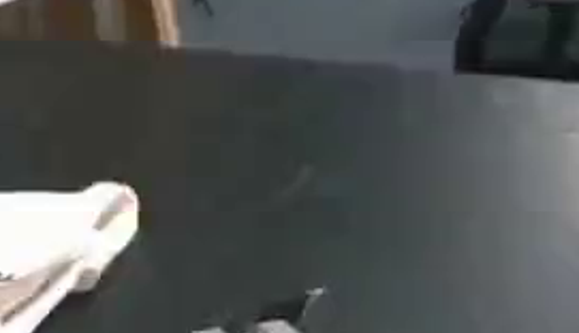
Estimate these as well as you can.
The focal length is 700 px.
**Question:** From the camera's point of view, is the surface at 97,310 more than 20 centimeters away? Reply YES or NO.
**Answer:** YES.

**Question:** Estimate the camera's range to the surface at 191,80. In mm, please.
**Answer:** 628 millimeters.

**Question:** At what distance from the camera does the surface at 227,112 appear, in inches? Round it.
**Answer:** 22 inches.

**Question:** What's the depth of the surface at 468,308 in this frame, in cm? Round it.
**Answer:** 33 centimeters.

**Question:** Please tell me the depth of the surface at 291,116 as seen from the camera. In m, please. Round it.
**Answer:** 0.55 meters.

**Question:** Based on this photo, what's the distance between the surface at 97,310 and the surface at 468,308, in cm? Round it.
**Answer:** 18 centimeters.

